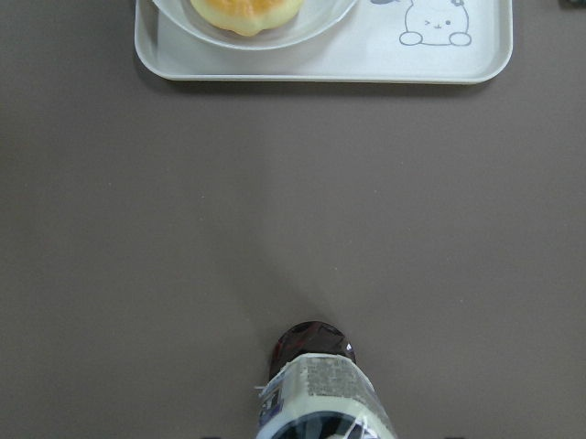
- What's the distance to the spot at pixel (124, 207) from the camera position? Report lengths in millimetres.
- About 347 mm
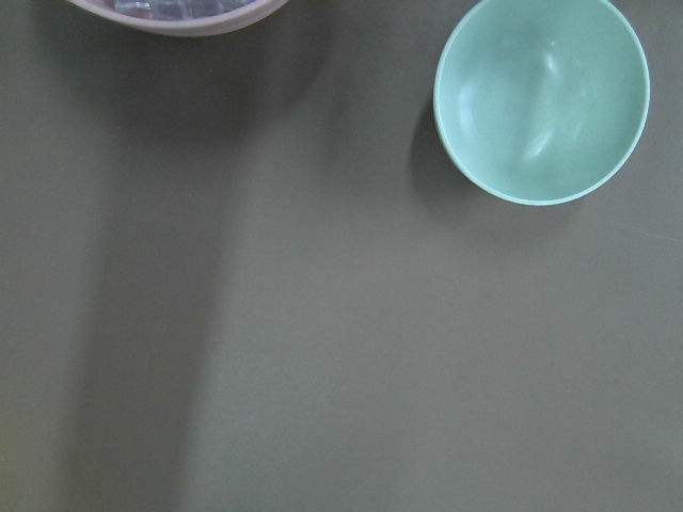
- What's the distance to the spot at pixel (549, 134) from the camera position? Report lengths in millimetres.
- About 352 mm
